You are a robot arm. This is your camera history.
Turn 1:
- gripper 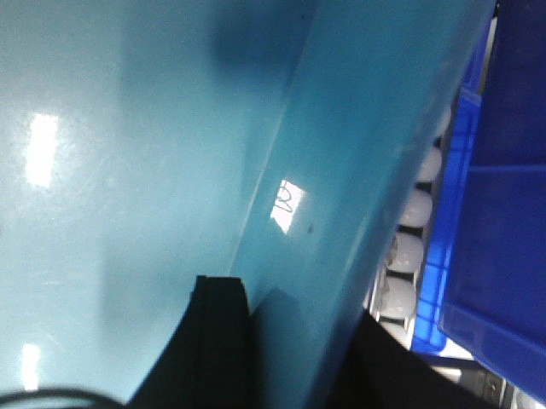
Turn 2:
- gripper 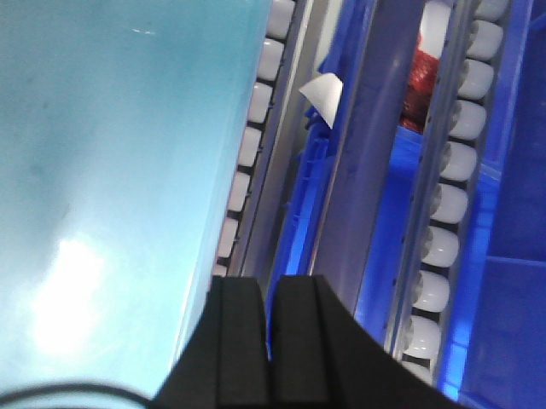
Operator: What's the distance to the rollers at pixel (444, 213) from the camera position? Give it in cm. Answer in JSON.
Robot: {"estimate_cm": 33.2}
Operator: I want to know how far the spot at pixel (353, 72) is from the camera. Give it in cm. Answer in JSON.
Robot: {"estimate_cm": 30.2}
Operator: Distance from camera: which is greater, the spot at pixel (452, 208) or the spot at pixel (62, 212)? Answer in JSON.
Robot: {"estimate": "spot at pixel (452, 208)"}
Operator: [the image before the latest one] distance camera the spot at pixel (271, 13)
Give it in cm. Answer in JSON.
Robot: {"estimate_cm": 15.7}
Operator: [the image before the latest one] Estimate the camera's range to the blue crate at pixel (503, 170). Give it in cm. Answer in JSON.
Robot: {"estimate_cm": 29.0}
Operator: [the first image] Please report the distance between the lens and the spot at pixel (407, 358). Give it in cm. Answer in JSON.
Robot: {"estimate_cm": 7.6}
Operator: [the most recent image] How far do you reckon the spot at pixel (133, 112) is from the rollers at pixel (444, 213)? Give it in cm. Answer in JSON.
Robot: {"estimate_cm": 24.0}
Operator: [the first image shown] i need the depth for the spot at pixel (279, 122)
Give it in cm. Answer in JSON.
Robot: {"estimate_cm": 16.6}
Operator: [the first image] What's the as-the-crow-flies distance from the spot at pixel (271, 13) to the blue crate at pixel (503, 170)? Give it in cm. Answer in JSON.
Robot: {"estimate_cm": 21.2}
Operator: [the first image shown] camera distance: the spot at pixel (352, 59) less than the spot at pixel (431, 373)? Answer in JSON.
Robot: {"estimate": false}
